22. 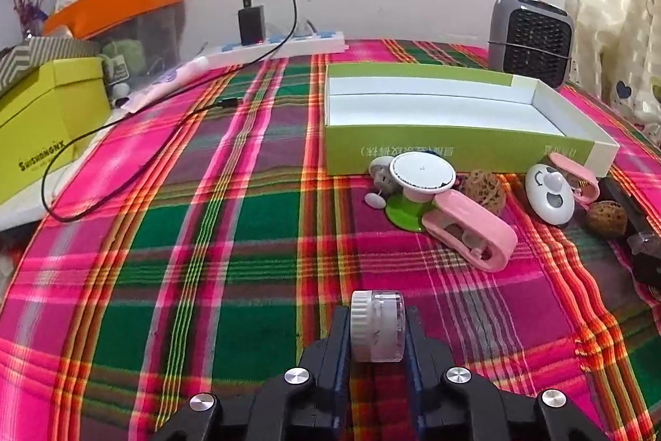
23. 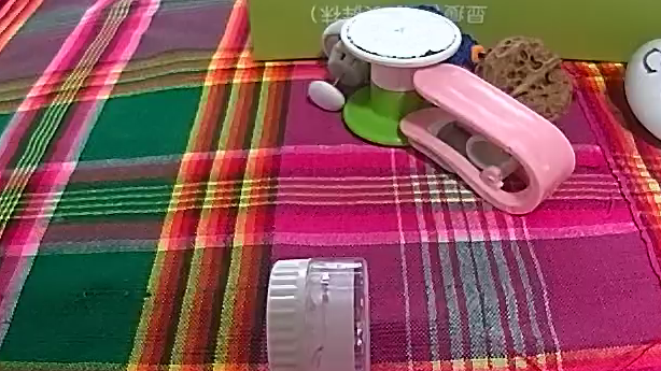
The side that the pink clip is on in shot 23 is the right.
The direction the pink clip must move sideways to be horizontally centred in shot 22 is left.
